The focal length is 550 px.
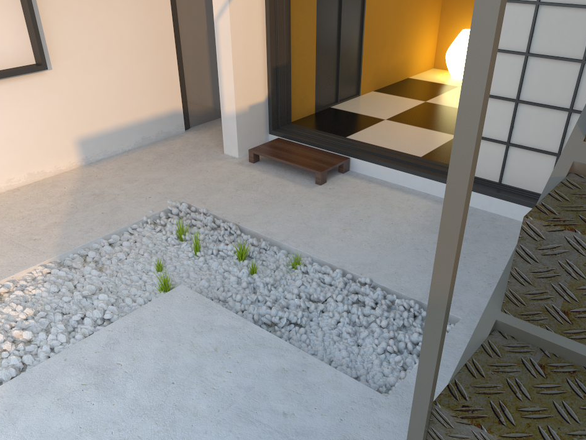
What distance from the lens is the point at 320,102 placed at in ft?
16.5

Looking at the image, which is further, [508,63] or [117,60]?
[117,60]

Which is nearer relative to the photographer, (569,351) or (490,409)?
(490,409)

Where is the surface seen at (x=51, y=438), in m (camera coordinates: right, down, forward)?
(-0.85, 0.76, 1.86)

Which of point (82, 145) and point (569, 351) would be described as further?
point (82, 145)

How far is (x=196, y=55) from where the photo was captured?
4875 mm

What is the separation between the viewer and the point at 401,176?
3.87m

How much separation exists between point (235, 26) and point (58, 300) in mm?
2279

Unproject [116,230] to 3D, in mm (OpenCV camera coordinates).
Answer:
(-1075, 68, 3339)

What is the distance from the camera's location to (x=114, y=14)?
413cm

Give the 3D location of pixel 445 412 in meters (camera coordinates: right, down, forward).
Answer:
(0.23, 0.29, 0.80)

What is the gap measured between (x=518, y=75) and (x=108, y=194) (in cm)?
271

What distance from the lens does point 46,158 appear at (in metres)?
4.01

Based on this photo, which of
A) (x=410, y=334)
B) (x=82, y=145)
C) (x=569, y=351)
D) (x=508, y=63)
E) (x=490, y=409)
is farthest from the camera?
(x=82, y=145)

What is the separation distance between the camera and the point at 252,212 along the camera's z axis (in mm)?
3541

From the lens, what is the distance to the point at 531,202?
3.33 m

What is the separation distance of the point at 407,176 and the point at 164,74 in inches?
86.2

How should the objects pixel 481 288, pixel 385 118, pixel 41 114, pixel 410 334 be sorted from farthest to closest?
pixel 385 118 > pixel 41 114 > pixel 481 288 > pixel 410 334

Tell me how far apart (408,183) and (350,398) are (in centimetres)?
213

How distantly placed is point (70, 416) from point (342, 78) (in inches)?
158

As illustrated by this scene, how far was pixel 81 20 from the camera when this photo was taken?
3947mm

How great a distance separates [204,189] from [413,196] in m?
1.44

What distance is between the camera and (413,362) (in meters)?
2.31
